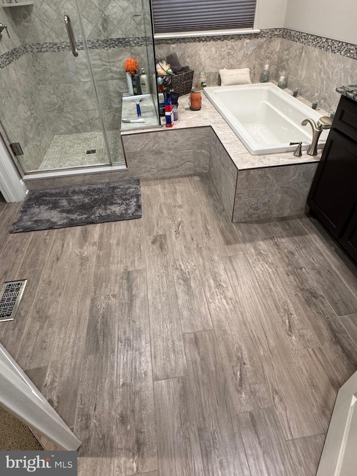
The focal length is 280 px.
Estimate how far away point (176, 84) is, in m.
2.981
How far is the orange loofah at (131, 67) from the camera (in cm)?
299.4
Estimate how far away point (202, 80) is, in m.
3.156
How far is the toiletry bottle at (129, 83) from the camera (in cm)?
307.0
